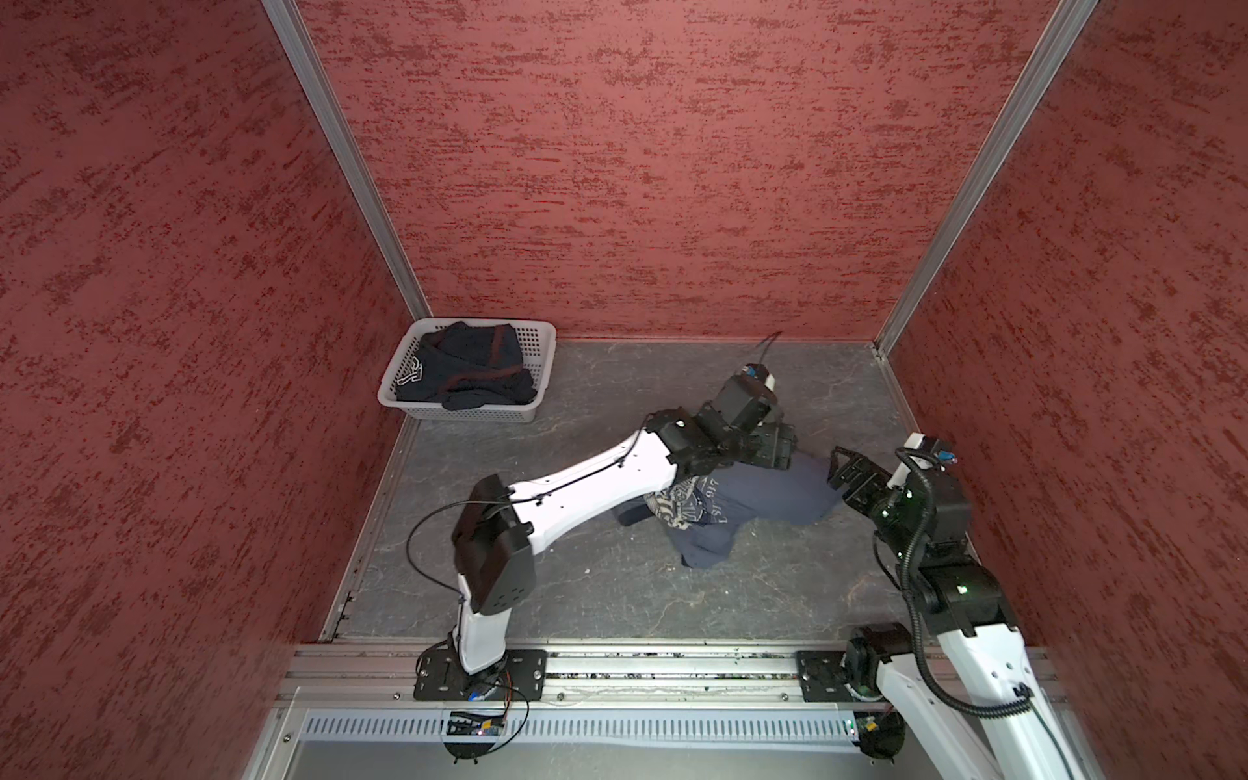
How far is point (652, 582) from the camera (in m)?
0.853
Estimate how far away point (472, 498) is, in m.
0.489
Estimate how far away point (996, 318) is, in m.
0.896
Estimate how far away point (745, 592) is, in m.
0.845
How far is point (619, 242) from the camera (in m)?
1.036
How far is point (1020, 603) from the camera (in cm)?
83.2
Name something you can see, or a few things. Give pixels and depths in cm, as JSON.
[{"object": "aluminium base rail frame", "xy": [740, 678], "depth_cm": 76.8}, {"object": "dark navy maroon-trimmed tank top", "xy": [461, 366], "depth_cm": 107.5}, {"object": "white plastic laundry basket", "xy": [461, 368], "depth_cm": 107.0}]
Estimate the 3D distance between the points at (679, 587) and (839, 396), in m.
0.609
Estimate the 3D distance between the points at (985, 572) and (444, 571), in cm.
82.6
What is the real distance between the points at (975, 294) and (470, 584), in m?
1.054
